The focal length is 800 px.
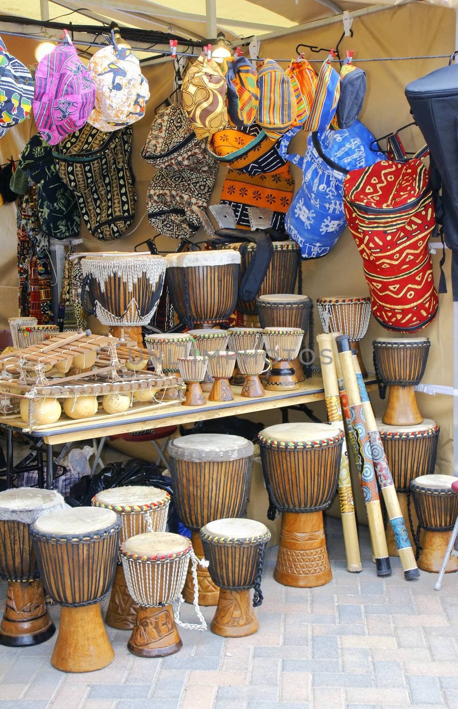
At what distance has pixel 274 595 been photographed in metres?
3.84

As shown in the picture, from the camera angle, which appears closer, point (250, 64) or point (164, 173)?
point (250, 64)

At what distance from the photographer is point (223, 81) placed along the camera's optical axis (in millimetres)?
3670

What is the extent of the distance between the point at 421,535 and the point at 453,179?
6.03ft

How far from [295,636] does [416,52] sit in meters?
2.97

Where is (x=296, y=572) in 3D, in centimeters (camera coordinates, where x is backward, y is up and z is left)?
(-393, -108, -34)

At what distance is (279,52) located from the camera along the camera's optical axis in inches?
188

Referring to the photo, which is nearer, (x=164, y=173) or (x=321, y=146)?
(x=321, y=146)

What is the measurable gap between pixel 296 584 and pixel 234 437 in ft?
2.59

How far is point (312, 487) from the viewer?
152 inches

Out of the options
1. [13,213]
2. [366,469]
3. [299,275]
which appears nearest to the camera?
[366,469]

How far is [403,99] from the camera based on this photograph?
14.0 feet

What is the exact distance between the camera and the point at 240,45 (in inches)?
195

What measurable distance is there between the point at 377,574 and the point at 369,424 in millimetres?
758

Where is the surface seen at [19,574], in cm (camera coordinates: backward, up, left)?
(-330, -91, 87)

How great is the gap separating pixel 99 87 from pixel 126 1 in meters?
1.70

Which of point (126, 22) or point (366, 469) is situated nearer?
point (366, 469)

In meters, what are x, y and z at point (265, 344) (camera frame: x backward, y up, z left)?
(-4.30, 0.05, -0.20)

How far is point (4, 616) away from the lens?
3.38 m

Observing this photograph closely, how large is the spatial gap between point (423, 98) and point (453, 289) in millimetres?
1009

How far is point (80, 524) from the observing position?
3.09 m

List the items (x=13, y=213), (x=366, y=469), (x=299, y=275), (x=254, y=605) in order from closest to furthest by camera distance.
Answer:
(x=254, y=605) < (x=366, y=469) < (x=299, y=275) < (x=13, y=213)

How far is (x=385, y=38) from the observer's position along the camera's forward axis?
4289 millimetres
